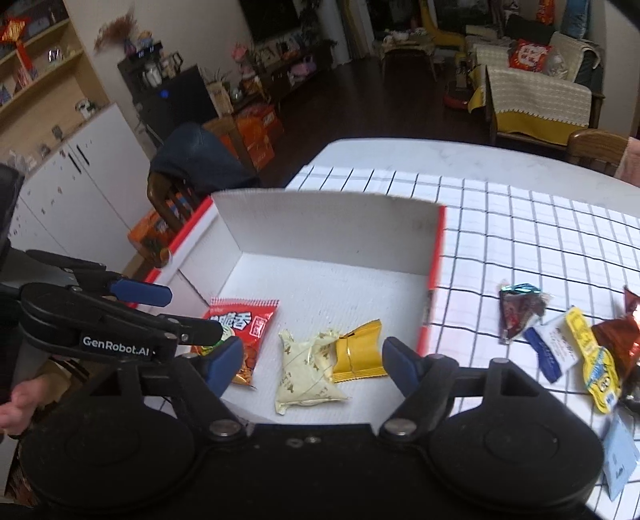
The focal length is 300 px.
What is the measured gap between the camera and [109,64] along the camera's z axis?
1331mm

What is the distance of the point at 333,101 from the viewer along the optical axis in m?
2.590

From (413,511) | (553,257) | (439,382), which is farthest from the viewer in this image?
(553,257)

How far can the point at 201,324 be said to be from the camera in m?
0.173

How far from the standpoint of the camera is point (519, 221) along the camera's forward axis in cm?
33.5

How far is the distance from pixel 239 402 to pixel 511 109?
1969 millimetres

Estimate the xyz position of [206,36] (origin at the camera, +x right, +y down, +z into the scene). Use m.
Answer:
(-0.984, -2.181, 1.972)

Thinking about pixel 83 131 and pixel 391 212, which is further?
pixel 83 131

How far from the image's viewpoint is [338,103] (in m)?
2.522

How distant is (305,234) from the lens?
0.349 meters

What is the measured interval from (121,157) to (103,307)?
1837 mm

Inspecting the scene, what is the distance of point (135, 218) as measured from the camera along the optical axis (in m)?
1.626

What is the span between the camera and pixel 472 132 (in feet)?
5.586

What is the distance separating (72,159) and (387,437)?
6.084 feet

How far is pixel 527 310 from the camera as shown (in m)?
0.232

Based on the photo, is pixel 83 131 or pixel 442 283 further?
pixel 83 131

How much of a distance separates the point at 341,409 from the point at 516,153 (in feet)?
1.707

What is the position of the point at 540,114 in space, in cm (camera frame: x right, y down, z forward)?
(134.7, -94.1, 119.4)

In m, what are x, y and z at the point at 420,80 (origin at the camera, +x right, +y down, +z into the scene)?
(1.137, -2.050, 2.548)

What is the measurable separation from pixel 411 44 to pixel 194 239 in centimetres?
326.0

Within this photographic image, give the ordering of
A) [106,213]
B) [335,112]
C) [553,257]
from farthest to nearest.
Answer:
1. [335,112]
2. [106,213]
3. [553,257]

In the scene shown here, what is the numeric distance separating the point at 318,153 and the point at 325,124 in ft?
1.573

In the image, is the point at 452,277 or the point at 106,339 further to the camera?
the point at 452,277
